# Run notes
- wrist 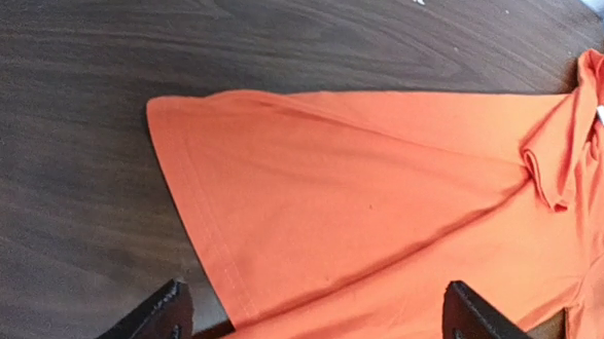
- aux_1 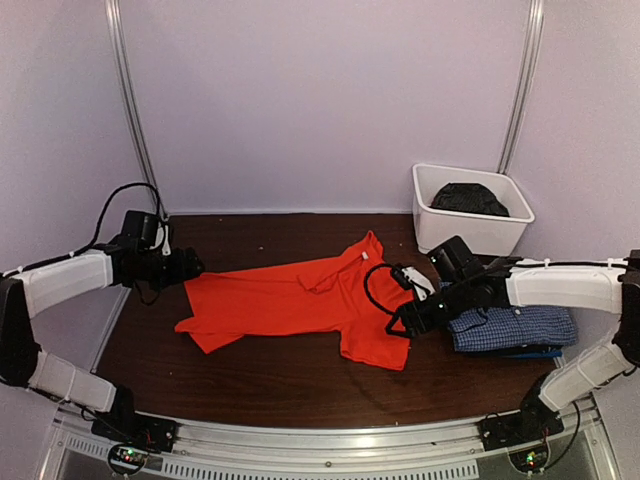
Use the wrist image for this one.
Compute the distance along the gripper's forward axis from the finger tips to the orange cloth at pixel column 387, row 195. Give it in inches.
I'd say 5.1 inches.
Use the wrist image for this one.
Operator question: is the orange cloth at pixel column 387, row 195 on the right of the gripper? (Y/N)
Y
